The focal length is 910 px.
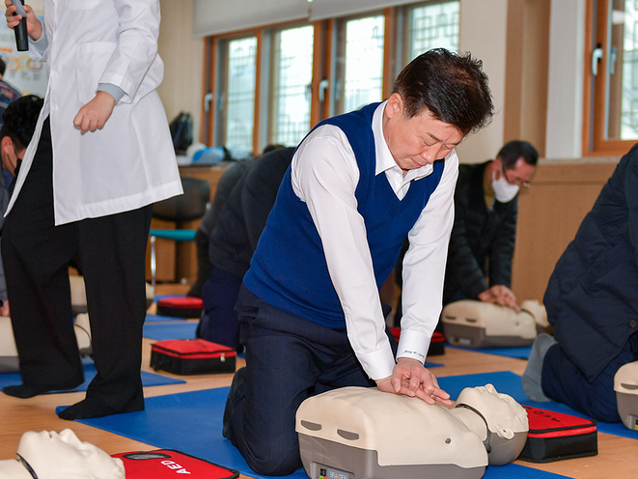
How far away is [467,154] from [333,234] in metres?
3.83

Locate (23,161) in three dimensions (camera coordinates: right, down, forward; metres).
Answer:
(-0.81, -0.21, 2.53)

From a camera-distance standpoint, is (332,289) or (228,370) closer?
(332,289)

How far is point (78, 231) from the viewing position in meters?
2.49

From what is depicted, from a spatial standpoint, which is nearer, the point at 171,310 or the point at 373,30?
the point at 171,310

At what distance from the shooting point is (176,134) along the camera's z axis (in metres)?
7.67

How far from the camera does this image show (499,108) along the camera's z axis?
532cm

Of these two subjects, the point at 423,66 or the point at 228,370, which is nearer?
the point at 423,66

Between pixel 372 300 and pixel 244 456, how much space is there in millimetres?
506

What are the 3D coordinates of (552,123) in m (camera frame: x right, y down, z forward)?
(1.36, -0.68, 5.28)

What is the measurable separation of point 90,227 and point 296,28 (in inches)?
206

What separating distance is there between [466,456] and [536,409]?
1.87ft

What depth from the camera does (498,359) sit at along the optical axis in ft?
12.8

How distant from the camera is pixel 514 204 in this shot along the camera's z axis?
172 inches

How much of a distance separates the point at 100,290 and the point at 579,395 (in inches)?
56.9

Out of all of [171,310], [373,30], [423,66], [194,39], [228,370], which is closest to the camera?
[423,66]

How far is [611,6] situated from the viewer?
510 centimetres

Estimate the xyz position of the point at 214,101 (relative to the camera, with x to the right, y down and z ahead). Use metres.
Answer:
(-0.93, -1.23, 8.23)

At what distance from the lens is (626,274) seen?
104 inches

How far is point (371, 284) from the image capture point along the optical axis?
1.90 meters

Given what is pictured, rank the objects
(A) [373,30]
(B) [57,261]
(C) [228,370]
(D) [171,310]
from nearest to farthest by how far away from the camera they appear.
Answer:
(B) [57,261] < (C) [228,370] < (D) [171,310] < (A) [373,30]

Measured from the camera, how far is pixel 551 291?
9.32 ft

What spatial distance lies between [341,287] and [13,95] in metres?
3.01
